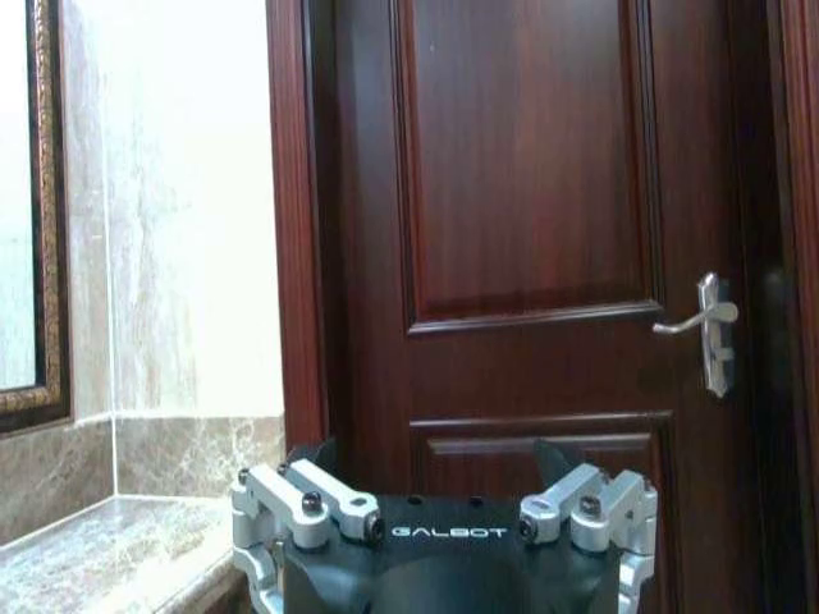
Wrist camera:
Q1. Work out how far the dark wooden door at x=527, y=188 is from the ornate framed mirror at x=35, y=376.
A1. The actual distance between the dark wooden door at x=527, y=188 and the ornate framed mirror at x=35, y=376 is close to 84.1 centimetres.

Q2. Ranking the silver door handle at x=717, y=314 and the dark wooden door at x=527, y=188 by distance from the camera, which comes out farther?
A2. Looking at the silver door handle at x=717, y=314 and the dark wooden door at x=527, y=188, the one further back is the dark wooden door.

